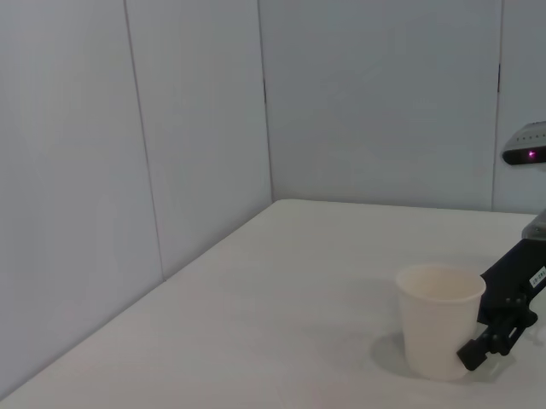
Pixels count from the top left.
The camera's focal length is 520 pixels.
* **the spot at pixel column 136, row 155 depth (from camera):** 609mm.
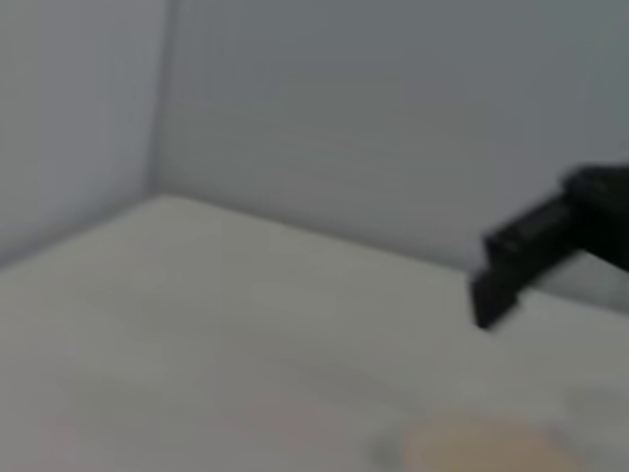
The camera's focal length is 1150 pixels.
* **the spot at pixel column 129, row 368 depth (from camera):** 640mm.
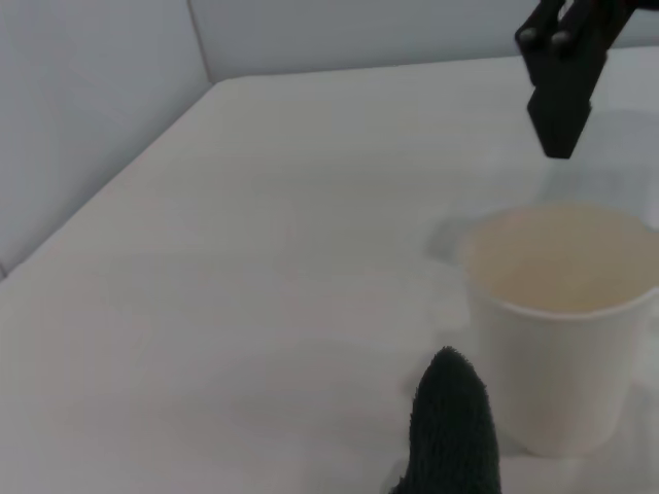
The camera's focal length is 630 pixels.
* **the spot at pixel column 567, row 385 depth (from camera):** 225mm.
